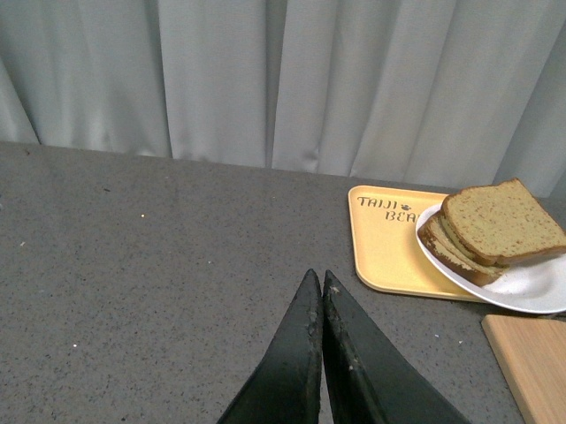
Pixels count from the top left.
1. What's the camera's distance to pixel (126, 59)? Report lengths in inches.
21.7 in
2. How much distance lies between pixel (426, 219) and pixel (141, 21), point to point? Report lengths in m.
0.506 m
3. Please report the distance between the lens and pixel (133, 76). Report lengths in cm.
56.8 cm
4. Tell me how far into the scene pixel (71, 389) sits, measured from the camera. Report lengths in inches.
12.1 in
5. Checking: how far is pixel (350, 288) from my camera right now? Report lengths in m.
0.431 m
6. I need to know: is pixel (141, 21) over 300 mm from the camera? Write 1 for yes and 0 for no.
1
